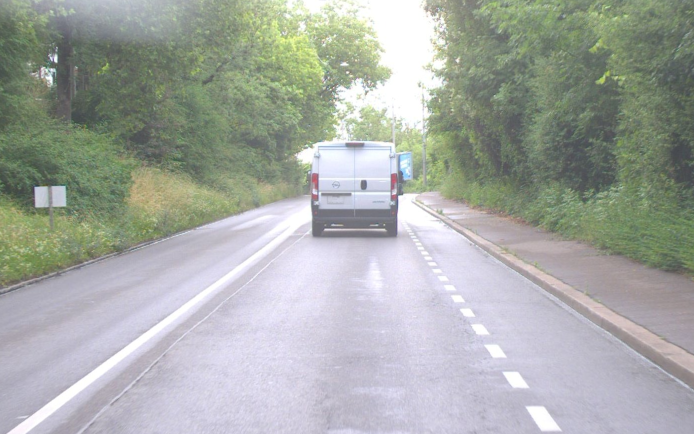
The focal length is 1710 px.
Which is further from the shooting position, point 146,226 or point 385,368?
point 146,226

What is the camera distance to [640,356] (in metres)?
14.2

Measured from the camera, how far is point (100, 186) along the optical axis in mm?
38294

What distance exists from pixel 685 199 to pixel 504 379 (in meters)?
13.9

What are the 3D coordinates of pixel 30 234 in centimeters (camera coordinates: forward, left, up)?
(2892, 532, -29)

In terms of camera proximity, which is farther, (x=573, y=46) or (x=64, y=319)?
(x=573, y=46)

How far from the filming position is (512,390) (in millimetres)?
12121

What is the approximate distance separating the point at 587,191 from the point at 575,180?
5.32 metres

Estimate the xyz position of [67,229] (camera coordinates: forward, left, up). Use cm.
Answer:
(3188, 517, -23)

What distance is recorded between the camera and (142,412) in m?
10.9

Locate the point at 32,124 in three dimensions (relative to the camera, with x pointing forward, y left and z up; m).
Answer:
(37.32, 6.83, 1.99)

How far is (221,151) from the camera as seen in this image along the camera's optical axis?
74783 mm

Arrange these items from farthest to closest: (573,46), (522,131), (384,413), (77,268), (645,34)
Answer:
(522,131) → (573,46) → (77,268) → (645,34) → (384,413)

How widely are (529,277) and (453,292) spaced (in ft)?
11.2

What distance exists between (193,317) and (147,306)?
2248 millimetres

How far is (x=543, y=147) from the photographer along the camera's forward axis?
1905 inches

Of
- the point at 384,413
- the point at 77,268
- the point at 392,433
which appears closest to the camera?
the point at 392,433

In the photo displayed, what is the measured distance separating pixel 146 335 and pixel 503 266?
37.9 ft

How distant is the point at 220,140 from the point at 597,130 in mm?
36082

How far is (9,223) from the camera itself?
29.4 meters

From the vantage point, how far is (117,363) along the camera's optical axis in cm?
1386

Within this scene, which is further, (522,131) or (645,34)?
(522,131)

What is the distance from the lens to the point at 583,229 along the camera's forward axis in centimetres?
3412
